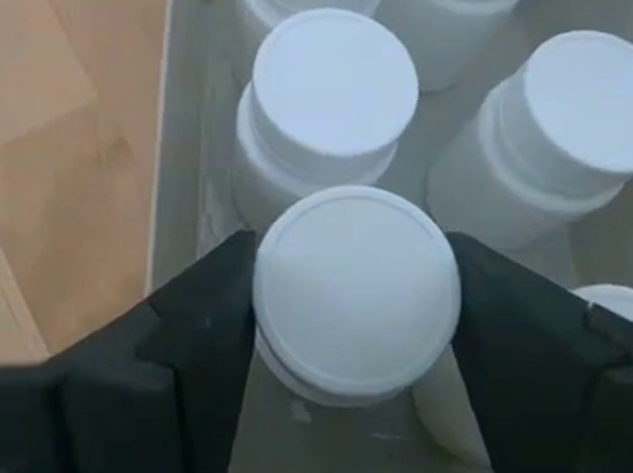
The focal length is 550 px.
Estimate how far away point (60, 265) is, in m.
0.169
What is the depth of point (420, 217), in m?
0.100
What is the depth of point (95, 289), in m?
0.168
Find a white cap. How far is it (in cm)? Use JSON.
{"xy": [357, 283], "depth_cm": 9.5}
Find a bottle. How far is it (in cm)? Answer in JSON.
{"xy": [572, 129], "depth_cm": 12.5}
